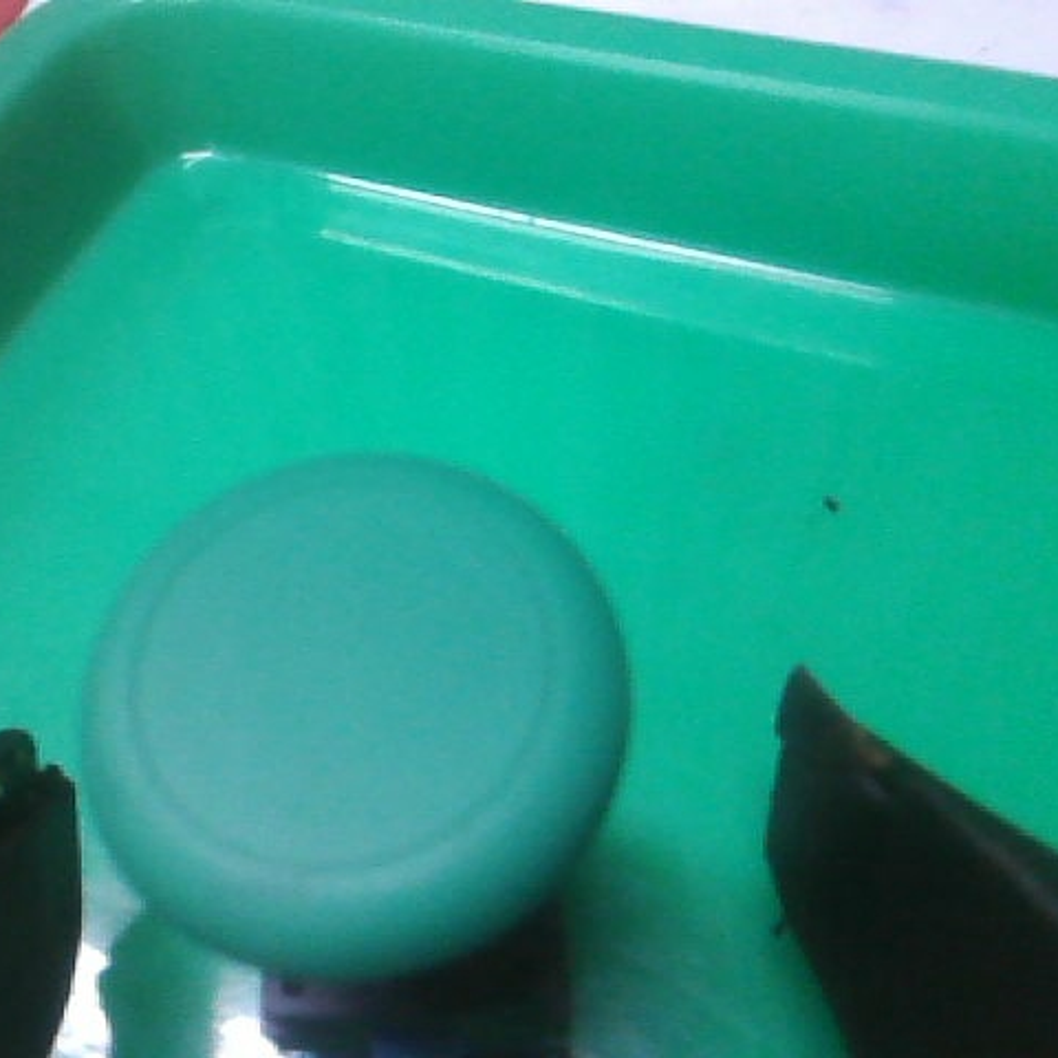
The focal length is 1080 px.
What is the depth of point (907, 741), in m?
0.143
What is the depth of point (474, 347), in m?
0.189
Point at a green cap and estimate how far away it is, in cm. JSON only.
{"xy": [353, 706], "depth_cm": 7.2}
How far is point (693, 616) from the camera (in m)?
0.156
